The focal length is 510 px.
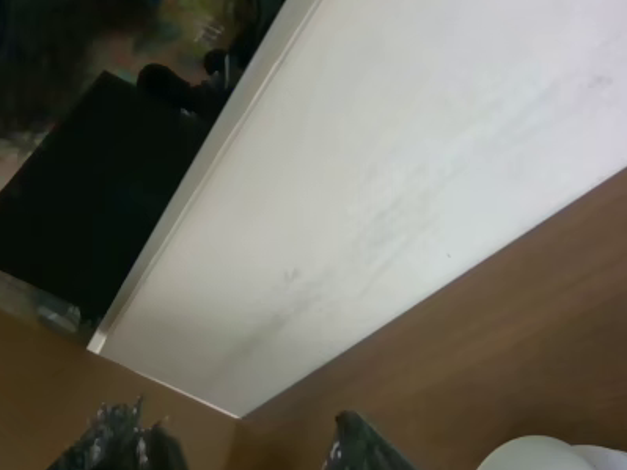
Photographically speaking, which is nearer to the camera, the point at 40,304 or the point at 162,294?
the point at 162,294

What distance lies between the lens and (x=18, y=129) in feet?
9.050

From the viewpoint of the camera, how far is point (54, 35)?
319.6cm

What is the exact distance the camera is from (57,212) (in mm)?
1183

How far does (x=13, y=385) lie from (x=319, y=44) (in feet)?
2.887

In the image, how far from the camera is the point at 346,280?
0.782 m

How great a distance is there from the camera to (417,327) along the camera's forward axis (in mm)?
755

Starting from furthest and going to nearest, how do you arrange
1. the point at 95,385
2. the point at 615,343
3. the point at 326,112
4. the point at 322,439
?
the point at 95,385, the point at 322,439, the point at 326,112, the point at 615,343

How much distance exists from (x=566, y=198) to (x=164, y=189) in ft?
3.311

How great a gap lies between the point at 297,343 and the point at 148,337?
31.2 centimetres

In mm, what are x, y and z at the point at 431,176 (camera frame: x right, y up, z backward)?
(136, 68, -632)

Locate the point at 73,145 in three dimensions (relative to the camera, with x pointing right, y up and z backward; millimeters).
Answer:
(-643, 241, -1292)

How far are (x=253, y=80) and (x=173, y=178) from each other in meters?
0.857

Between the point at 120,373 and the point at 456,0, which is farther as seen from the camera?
the point at 120,373

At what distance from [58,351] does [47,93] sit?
8.278ft

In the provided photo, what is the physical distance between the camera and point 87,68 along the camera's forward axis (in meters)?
3.249

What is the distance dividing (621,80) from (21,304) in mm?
1135

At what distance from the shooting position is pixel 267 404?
106.7cm

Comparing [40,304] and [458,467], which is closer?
[458,467]

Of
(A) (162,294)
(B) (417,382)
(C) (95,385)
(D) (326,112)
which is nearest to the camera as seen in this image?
(D) (326,112)

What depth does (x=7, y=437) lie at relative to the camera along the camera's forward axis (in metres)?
0.881

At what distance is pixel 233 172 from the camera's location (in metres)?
0.673

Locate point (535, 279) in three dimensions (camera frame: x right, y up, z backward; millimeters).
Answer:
(244, -50, -609)
